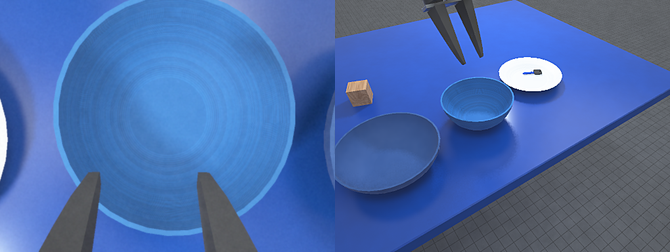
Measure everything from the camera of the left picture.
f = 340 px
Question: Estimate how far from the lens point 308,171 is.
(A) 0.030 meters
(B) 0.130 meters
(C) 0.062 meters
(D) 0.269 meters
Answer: (D) 0.269 meters

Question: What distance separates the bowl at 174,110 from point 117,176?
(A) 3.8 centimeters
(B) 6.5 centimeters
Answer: (B) 6.5 centimeters

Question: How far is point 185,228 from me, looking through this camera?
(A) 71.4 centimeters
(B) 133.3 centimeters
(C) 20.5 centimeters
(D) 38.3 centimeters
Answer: (C) 20.5 centimeters

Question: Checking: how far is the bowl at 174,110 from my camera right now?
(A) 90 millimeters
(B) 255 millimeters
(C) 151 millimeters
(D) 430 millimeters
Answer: (B) 255 millimeters

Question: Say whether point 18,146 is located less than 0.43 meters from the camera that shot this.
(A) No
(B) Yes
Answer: (B) Yes

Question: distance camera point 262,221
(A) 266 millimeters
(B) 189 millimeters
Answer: (A) 266 millimeters

